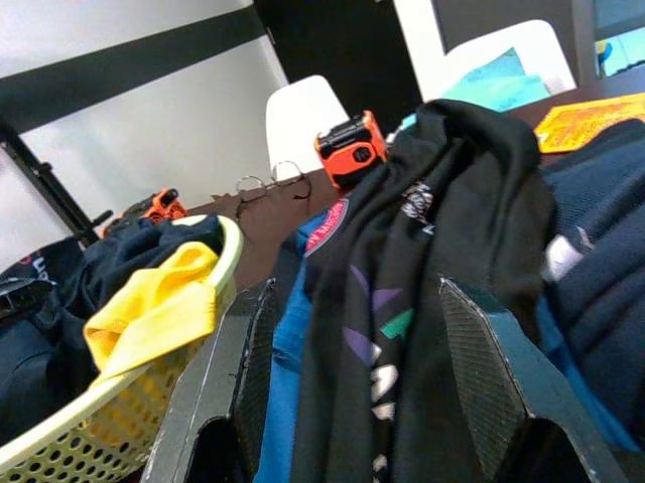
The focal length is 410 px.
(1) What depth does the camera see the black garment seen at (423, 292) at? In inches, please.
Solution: The black garment seen at (423, 292) sits about 7.0 inches away.
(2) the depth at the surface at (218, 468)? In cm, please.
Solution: It's about 6.8 centimeters away.
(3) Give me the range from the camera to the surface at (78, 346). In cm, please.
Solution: Roughly 28.3 centimeters.
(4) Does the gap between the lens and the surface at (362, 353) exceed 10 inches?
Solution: No
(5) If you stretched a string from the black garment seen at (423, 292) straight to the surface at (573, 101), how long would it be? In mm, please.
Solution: It's about 493 millimeters.
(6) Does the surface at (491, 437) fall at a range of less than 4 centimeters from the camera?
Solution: No
